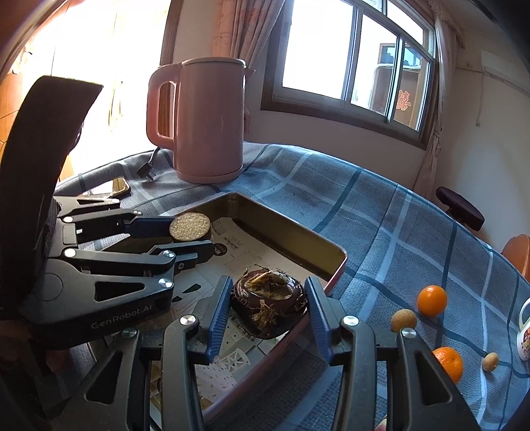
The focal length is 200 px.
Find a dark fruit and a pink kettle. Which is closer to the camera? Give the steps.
Dark fruit: at (267, 300), depth ~ 9.9 cm
Pink kettle: at (207, 141), depth ~ 31.5 cm
Depths: 9.9 < 31.5
Answer: dark fruit
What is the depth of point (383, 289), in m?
0.19
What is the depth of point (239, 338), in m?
0.14
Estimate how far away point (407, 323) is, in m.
0.14
